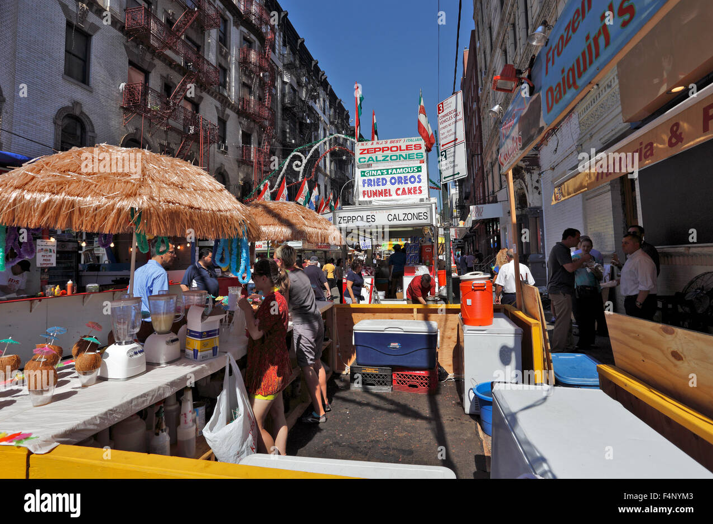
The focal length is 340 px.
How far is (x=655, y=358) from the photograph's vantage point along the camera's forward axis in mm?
2023

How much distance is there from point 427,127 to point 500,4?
15.7 meters

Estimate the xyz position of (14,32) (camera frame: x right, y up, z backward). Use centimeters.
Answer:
(-979, 658, -994)

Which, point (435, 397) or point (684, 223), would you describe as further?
point (684, 223)

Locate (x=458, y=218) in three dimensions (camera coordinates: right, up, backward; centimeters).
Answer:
(1442, 615, -4840)

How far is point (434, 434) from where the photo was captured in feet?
13.3

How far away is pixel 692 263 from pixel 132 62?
62.5 ft

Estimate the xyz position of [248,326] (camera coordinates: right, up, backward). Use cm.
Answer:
(-98, -59, -315)

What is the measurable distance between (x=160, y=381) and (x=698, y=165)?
26.6 ft

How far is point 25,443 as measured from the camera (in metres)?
1.49

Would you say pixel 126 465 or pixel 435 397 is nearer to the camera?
pixel 126 465

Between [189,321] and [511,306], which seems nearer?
[189,321]

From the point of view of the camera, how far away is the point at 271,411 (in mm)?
3500

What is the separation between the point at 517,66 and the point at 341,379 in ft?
51.2

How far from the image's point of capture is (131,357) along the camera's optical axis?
8.16ft

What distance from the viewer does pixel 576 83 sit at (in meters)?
2.42

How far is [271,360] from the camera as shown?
3322 mm

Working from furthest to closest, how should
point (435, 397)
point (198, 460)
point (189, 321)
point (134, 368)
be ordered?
point (435, 397) > point (189, 321) > point (134, 368) > point (198, 460)

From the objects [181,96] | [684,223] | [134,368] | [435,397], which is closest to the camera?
[134,368]

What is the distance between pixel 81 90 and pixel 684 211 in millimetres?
17095

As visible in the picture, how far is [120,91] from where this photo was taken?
13.5 metres

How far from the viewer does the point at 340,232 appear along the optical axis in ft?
28.4

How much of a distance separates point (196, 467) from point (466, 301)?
403cm
